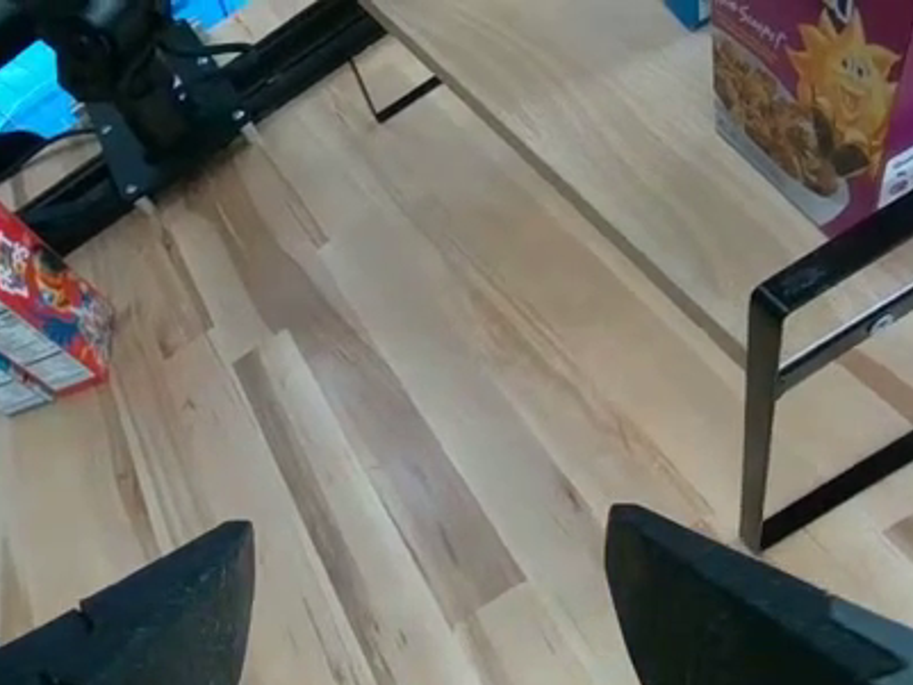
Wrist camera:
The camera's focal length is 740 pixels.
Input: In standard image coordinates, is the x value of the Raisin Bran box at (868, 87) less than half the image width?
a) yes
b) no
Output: b)
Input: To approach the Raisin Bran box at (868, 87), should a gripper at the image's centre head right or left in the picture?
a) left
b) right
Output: b)
